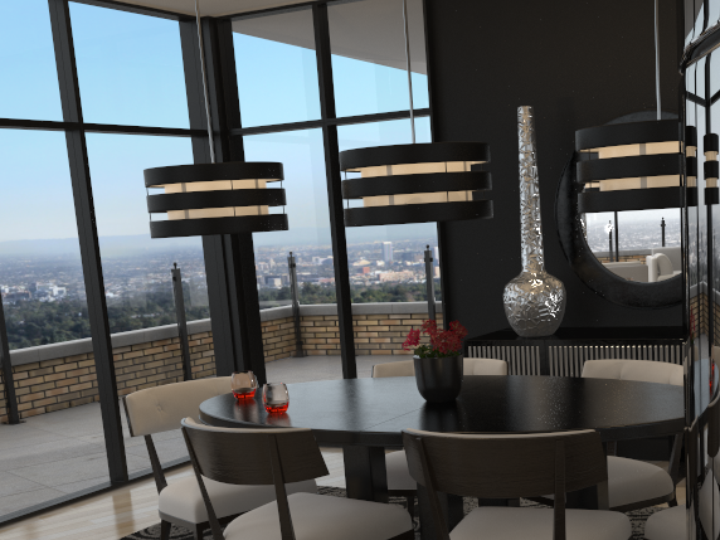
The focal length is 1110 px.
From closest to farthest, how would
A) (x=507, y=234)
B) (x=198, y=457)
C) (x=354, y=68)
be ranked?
(x=198, y=457) → (x=507, y=234) → (x=354, y=68)

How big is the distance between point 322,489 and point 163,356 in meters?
1.53

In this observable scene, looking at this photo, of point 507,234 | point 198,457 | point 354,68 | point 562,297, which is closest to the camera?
point 198,457

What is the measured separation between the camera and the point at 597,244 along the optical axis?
6.23 meters

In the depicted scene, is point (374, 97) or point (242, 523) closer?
point (242, 523)

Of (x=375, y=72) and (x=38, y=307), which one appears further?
(x=375, y=72)

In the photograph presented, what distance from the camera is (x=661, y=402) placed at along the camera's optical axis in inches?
145

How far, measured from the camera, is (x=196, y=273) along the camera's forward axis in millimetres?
7283

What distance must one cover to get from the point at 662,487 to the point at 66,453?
3526 mm

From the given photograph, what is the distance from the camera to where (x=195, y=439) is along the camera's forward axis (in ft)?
12.3

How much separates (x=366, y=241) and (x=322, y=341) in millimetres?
733

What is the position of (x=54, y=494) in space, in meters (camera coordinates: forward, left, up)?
(6.18, 1.68, -1.23)

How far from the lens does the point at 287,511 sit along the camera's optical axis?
3578 mm

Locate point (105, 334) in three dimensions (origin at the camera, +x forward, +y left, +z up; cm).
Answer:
(651, 144, -38)

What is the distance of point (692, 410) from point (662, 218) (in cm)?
583

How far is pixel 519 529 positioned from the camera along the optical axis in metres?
3.45

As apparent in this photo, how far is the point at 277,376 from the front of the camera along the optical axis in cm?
745

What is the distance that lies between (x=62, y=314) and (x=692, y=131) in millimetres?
6193

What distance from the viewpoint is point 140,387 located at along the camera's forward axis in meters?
6.79

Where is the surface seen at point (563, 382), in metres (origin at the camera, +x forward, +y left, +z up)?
(4.30, -0.79, -0.43)

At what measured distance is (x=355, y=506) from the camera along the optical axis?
12.7 feet

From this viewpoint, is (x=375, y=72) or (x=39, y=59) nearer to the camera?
(x=39, y=59)

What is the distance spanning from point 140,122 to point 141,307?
1.09 m
